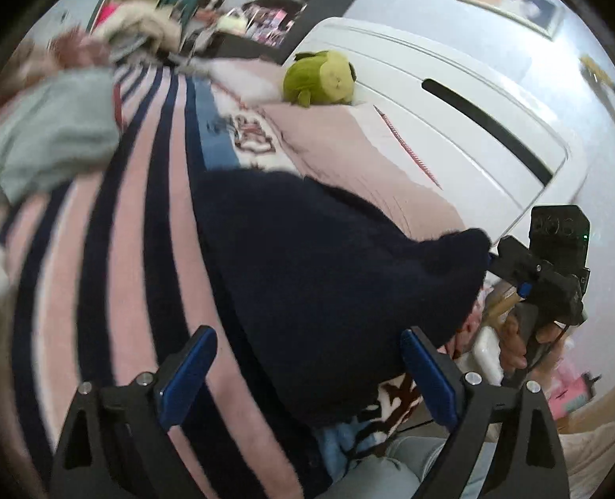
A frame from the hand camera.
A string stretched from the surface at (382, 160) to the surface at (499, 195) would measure 36.3 cm.
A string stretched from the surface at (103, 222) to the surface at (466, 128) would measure 87.4 cm.
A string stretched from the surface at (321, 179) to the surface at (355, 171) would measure 6.4 cm.
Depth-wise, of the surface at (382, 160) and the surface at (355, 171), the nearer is the surface at (355, 171).
